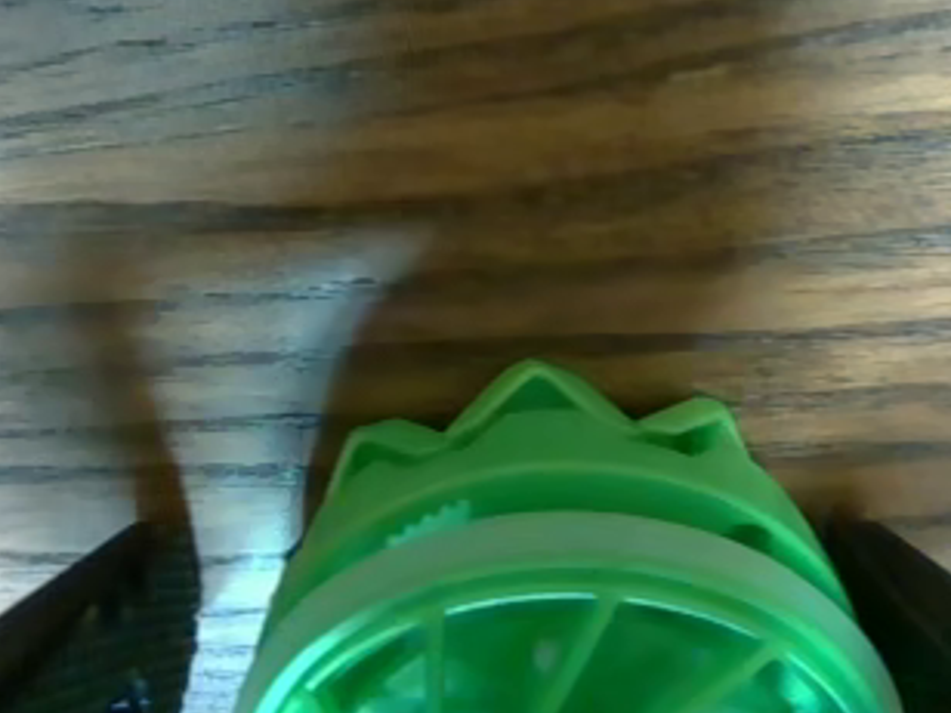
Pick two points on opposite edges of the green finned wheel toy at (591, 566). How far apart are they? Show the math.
Physical size ≈ 4.2 cm
Endpoints: (288, 566), (832, 566)
Size in pixels = 832 - 288 = 544 px
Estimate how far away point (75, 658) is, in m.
0.07
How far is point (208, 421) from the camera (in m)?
0.09
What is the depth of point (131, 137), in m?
0.08
